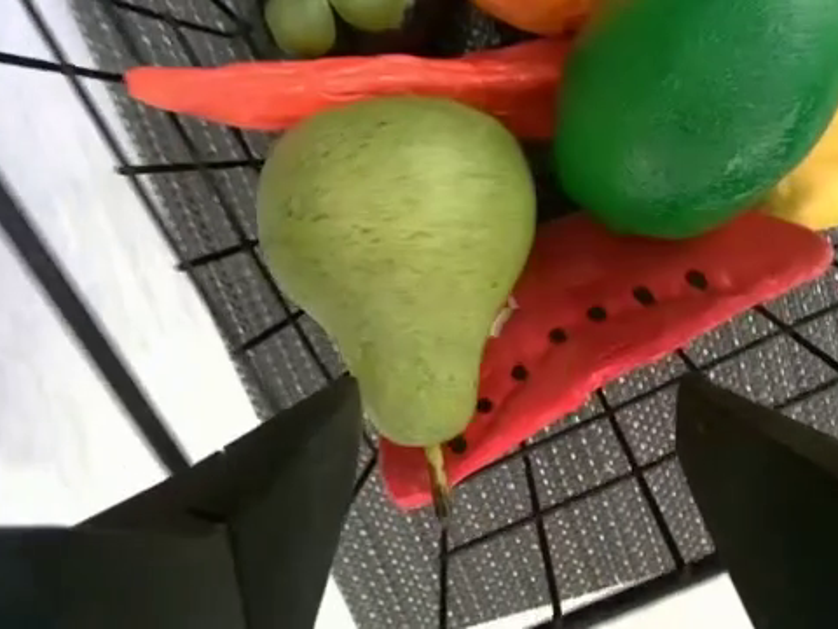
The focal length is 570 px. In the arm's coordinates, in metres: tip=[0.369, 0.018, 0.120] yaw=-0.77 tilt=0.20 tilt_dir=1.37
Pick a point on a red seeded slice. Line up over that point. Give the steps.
Red seeded slice: pixel (622, 306)
Where the gripper would land: (536, 344)
Error right in the picture ≈ 0.023 m
Error up in the picture ≈ 0.009 m
Picture right, in the arm's axes = (cos(yaw), sin(yaw)) = (cos(-0.77), sin(-0.77)) = (0.718, -0.696)
Picture up, in the arm's axes = (-sin(yaw), cos(yaw)) = (0.696, 0.718)
Move = error right × picture right + error up × picture up = 0.023 × (0.718, -0.696) + 0.009 × (0.696, 0.718) = (0.023, -0.010) m
Goal = tip + move = (0.369, 0.018) + (0.023, -0.010) = (0.392, 0.008) m
Length of the move = √(0.023² + (-0.010)²) = 0.025 m
Lined up before moving (within 0.02 m)? 0.025 ≥ 0.02, so no
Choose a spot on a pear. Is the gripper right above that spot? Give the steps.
Pear: pixel (397, 254)
Where the gripper would land: (536, 344)
Error right in the picture ≈ -0.031 m
Error up in the picture ≈ 0.027 m
Picture right, in the arm's axes = (cos(yaw), sin(yaw)) = (cos(-0.77), sin(-0.77)) = (0.718, -0.696)
Picture up, in the arm's axes = (-sin(yaw), cos(yaw)) = (0.696, 0.718)
Move = error right × picture right + error up × picture up = -0.031 × (0.718, -0.696) + 0.027 × (0.696, 0.718) = (-0.003, 0.041) m
Goal = tip + move = (0.369, 0.018) + (-0.003, 0.041) = (0.366, 0.059) m
Length of the move = √((-0.003)² + 0.041²) = 0.041 m
Lined up (within 0.02 m)? 0.041 ≥ 0.02, so no
